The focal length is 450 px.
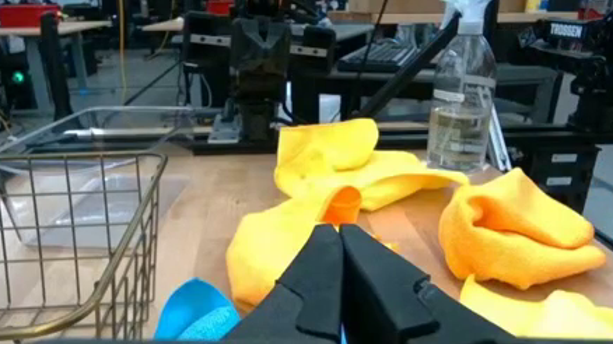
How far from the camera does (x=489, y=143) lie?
0.74m

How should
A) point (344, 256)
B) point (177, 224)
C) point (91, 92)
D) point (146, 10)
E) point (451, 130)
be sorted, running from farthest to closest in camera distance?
1. point (146, 10)
2. point (91, 92)
3. point (451, 130)
4. point (177, 224)
5. point (344, 256)

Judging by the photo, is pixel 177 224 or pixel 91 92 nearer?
pixel 177 224

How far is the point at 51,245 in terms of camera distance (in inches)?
18.90

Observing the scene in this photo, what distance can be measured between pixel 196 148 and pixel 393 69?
0.57 metres

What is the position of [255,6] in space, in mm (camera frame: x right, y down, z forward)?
(-67, -215, 589)

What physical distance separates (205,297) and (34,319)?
157mm

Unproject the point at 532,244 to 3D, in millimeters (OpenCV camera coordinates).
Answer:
(207, 66, 419)

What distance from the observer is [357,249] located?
90mm

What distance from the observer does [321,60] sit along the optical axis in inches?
23.66

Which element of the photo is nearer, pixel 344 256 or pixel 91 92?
pixel 344 256

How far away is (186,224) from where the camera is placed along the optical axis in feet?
1.75

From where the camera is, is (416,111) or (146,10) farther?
(146,10)

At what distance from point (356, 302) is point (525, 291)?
384 mm

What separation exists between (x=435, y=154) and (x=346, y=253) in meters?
0.65

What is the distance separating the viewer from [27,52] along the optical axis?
438.5 cm

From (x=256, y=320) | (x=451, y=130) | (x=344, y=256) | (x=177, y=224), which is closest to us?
(x=256, y=320)

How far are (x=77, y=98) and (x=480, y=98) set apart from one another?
488.1 centimetres

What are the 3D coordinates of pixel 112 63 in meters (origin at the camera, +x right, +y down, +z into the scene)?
(-2.447, -1.368, 5.656)

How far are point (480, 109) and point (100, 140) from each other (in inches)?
25.43

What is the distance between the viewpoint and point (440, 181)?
0.60 meters

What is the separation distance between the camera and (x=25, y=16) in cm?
418.6

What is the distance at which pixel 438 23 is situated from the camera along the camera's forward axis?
2354mm
